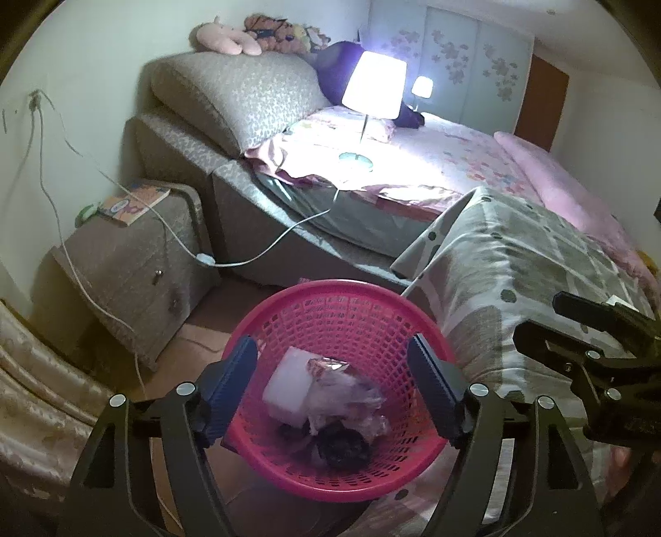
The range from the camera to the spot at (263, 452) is 16.3 cm.
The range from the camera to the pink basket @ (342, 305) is 27.7 cm.
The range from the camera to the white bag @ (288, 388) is 24.7 cm.
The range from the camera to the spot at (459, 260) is 26.2 cm.
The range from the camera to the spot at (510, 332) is 16.7 cm.
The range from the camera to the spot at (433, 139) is 111.4 cm.
